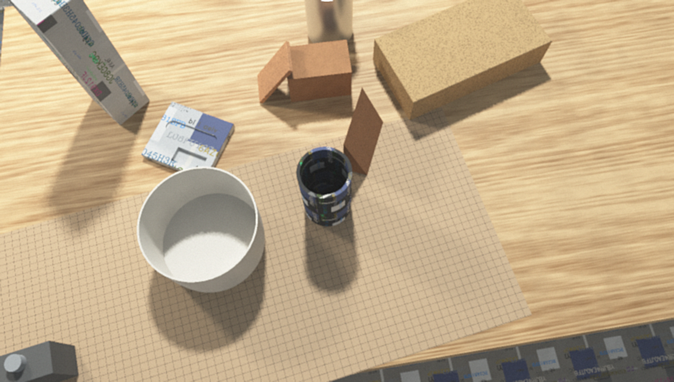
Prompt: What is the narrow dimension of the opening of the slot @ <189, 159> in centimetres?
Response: 2.2cm

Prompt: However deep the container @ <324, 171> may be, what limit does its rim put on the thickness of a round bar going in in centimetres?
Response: 5.8cm

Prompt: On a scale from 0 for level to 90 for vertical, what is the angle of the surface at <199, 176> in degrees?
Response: 89°

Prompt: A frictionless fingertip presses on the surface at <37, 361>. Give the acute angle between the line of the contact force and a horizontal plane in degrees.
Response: 90°

